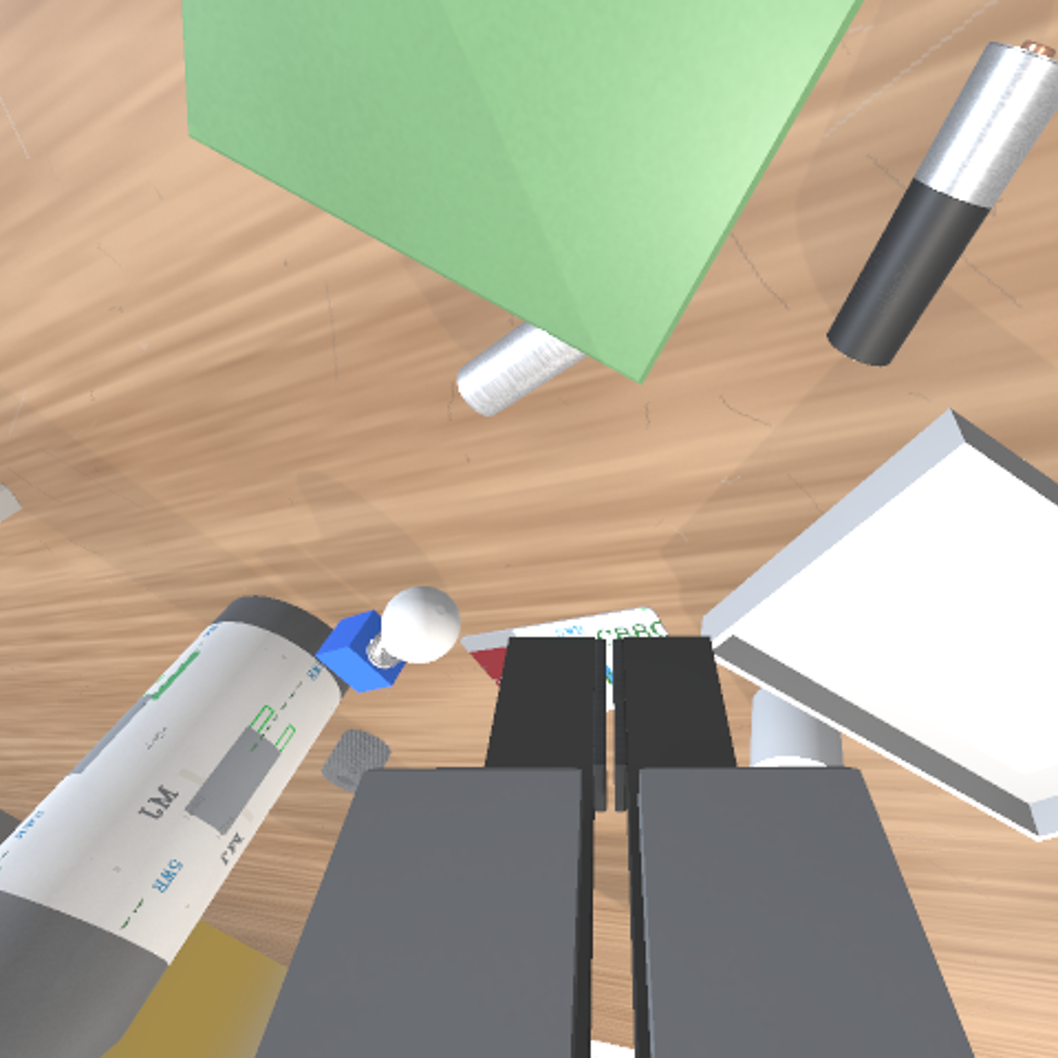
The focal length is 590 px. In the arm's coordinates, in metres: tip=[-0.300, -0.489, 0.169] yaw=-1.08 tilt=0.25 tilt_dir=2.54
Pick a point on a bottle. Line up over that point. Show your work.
Bottle: at (122, 851)
Where the gripper would land: (680, 395)
Offset right in the image ≈ -0.149 m
Offset up in the image ≈ -0.118 m
Image right, in the arm's axes = (cos(yaw), sin(yaw)) = (cos(-1.08), sin(-1.08)) = (0.471, -0.882)
Image up, in the arm's axes = (-sin(yaw), cos(yaw)) = (0.882, 0.471)
Move = offset right · image right + offset up · image up = -0.149 · (0.471, -0.882) + (-0.118) · (0.882, 0.471) = (-0.174, 0.076) m
Goal = tip + move = (-0.300, -0.489) + (-0.174, 0.076) = (-0.474, -0.413) m
Length of the move = √((-0.174)² + 0.076²) = 0.190 m
Lined up to begin with (within 0.02 m)? 0.190 ≥ 0.02, so no
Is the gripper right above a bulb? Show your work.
Bulb: at (415, 627)
Where the gripper would land: (680, 395)
Offset right in the image ≈ -0.081 m
Offset up in the image ≈ -0.084 m
Image right, in the arm's axes = (cos(yaw), sin(yaw)) = (cos(-1.08), sin(-1.08)) = (0.471, -0.882)
Image up, in the arm's axes = (-sin(yaw), cos(yaw)) = (0.882, 0.471)
Move = offset right · image right + offset up · image up = -0.081 · (0.471, -0.882) + (-0.084) · (0.882, 0.471) = (-0.112, 0.032) m
Goal = tip + move = (-0.300, -0.489) + (-0.112, 0.032) = (-0.412, -0.457) m
Length of the move = √((-0.112)² + 0.032²) = 0.116 m
Lined up (within 0.02 m)? 0.116 ≥ 0.02, so no
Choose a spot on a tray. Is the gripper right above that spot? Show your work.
Tray: at (1015, 644)
Where the gripper would land: (680, 395)
Offset right in the image ≈ 0.103 m
Offset up in the image ≈ -0.066 m
Image right, in the arm's axes = (cos(yaw), sin(yaw)) = (cos(-1.08), sin(-1.08)) = (0.471, -0.882)
Image up, in the arm's axes = (-sin(yaw), cos(yaw)) = (0.882, 0.471)
Move = offset right · image right + offset up · image up = 0.103 · (0.471, -0.882) + (-0.066) · (0.882, 0.471) = (-0.010, -0.122) m
Goal = tip + move = (-0.300, -0.489) + (-0.010, -0.122) = (-0.310, -0.611) m
Length of the move = √((-0.010)² + (-0.122)²) = 0.122 m
Lined up (within 0.02 m)? 0.122 ≥ 0.02, so no
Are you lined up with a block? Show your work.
Block: at (353, 653)
Where the gripper would land: (680, 395)
Offset right in the image ≈ -0.115 m
Offset up in the image ≈ -0.112 m
Image right, in the arm's axes = (cos(yaw), sin(yaw)) = (cos(-1.08), sin(-1.08)) = (0.471, -0.882)
Image up, in the arm's axes = (-sin(yaw), cos(yaw)) = (0.882, 0.471)
Move = offset right · image right + offset up · image up = -0.115 · (0.471, -0.882) + (-0.112) · (0.882, 0.471) = (-0.153, 0.049) m
Goal = tip + move = (-0.300, -0.489) + (-0.153, 0.049) = (-0.453, -0.440) m
Length of the move = √((-0.153)² + 0.049²) = 0.161 m
Lined up (within 0.02 m)? 0.161 ≥ 0.02, so no
